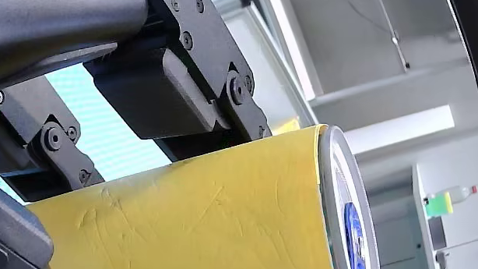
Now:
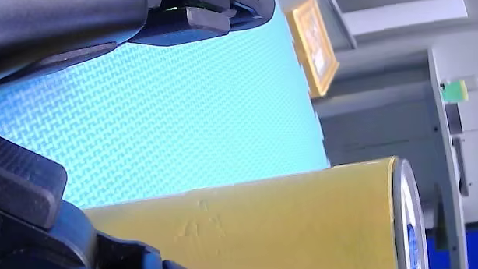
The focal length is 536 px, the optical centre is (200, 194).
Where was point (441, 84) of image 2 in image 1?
[425, 199]
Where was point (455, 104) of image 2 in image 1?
[439, 217]
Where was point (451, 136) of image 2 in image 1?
[434, 252]
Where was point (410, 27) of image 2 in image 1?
[395, 145]
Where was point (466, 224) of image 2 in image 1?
out of view
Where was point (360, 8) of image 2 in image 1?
[344, 129]
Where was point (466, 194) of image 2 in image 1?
out of view
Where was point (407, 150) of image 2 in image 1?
out of view
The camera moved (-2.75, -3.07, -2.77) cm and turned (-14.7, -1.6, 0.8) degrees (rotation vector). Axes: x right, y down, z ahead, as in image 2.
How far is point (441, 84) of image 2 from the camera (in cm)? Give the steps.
Match in image 1: (425, 199)
Lens distortion: too large to triangulate
Estimated depth ≈ 159.1 cm
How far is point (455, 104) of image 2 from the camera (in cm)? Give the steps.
Match in image 1: (439, 217)
Lens distortion: too large to triangulate
Estimated depth ≈ 153.2 cm
